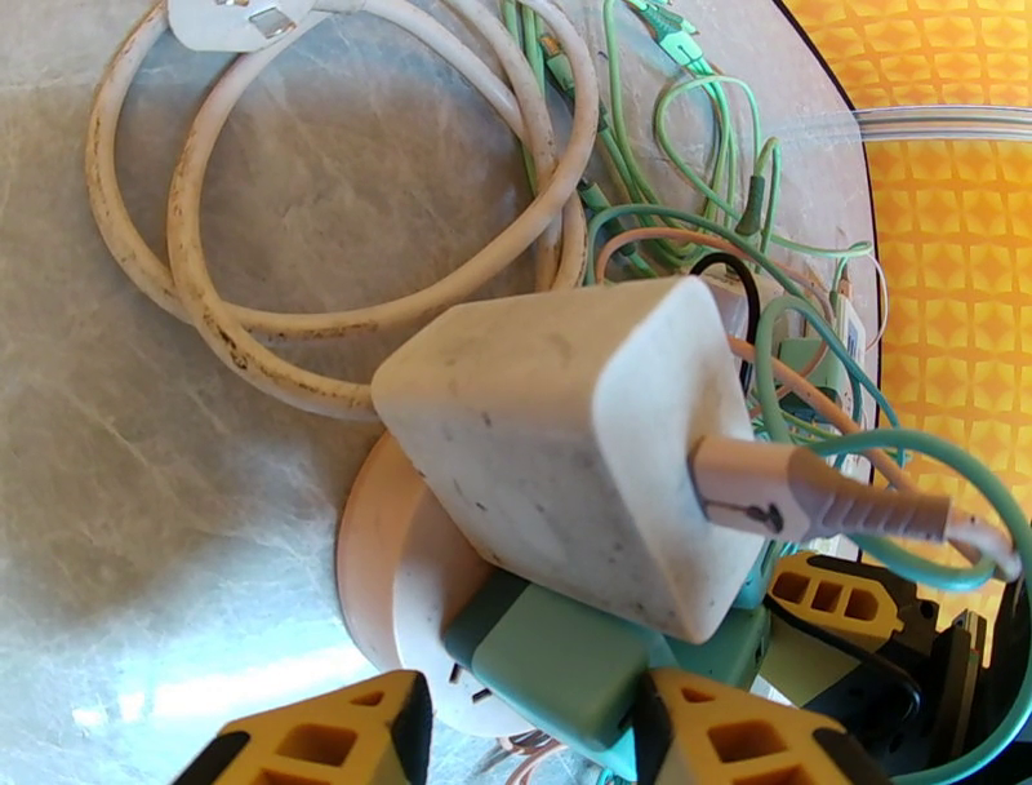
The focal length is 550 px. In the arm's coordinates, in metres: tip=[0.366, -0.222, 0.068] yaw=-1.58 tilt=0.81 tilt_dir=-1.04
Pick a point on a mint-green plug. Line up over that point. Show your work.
Mint-green plug: pixel (556, 665)
Going straight down, the gripper lands at: (533, 680)
Offset right in the picture ≈ 0.002 m
Offset up in the picture ≈ 0.004 m
Picture right, in the arm's axes = (cos(yaw), sin(yaw)) = (cos(-1.58), sin(-1.58)) = (-0.009, -1.000)
Picture up, in the arm's axes = (-sin(yaw), cos(yaw)) = (1.000, -0.009)
Move = offset right * picture right + offset up * picture up = 0.002 * (-0.009, -1.000) + 0.004 * (1.000, -0.009) = (0.004, -0.002) m
Target = tip + move = (0.366, -0.222) + (0.004, -0.002) = (0.370, -0.224) m
Length of the move = sqrt(0.004^2 + (-0.002)^2) = 0.004 m
Already lined up (within 0.02 m)? 0.004 < 0.02, so yes
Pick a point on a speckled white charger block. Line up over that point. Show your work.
Speckled white charger block: pixel (568, 452)
Going straight down, the gripper lands at: (533, 680)
Offset right in the picture ≈ -0.016 m (measured parallel to the ground, though from here the point appears right of the landing spot)
Offset up in the picture ≈ 0.047 m
Picture right, in the arm's axes = (cos(yaw), sin(yaw)) = (cos(-1.58), sin(-1.58)) = (-0.009, -1.000)
Picture up, in the arm's axes = (-sin(yaw), cos(yaw)) = (1.000, -0.009)
Move = offset right * picture right + offset up * picture up = -0.016 * (-0.009, -1.000) + 0.047 * (1.000, -0.009) = (0.047, 0.016) m
Target = tip + move = (0.366, -0.222) + (0.047, 0.016) = (0.413, -0.206) m
Length of the move = sqrt(0.047^2 + 0.016^2) = 0.050 m
Already lined up (within 0.02 m)? 0.050 >= 0.02, so no
